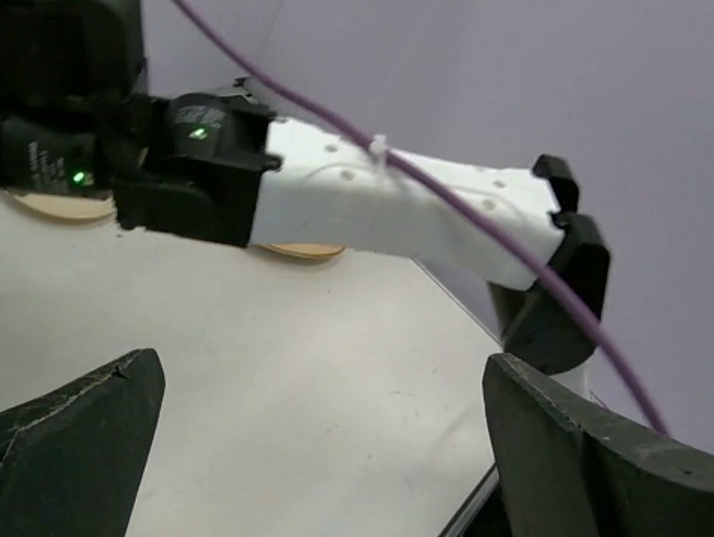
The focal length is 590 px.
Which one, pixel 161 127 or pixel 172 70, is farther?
pixel 172 70

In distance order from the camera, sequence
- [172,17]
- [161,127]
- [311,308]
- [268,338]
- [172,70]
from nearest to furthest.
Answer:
1. [161,127]
2. [268,338]
3. [311,308]
4. [172,17]
5. [172,70]

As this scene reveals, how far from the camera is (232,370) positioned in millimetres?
621

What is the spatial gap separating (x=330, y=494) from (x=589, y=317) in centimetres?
33.7

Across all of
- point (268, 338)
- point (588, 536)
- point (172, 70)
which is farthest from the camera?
point (172, 70)

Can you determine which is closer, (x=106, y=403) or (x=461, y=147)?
(x=106, y=403)

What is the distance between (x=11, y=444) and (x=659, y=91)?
79.6 cm

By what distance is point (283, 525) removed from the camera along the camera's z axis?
53.1 cm

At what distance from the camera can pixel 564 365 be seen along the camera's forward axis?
400 mm

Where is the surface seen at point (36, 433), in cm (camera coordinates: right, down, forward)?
(-5.0, 2.6, 8.9)

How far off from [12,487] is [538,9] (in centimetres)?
83.0

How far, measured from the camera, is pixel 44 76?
269mm

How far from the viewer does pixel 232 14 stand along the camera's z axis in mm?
940

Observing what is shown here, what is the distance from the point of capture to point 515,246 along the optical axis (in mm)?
336

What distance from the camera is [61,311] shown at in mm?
562

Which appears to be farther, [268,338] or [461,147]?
[461,147]

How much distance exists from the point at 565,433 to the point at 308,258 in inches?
27.74

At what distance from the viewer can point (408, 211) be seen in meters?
0.34

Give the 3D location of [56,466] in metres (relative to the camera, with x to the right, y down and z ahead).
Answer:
(-0.050, 0.033, 0.094)

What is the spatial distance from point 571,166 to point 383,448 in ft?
1.48

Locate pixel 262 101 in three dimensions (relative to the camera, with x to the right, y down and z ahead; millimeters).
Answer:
(-169, -297, 1069)

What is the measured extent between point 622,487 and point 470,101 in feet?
2.76

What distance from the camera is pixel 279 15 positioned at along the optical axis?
1.01 metres
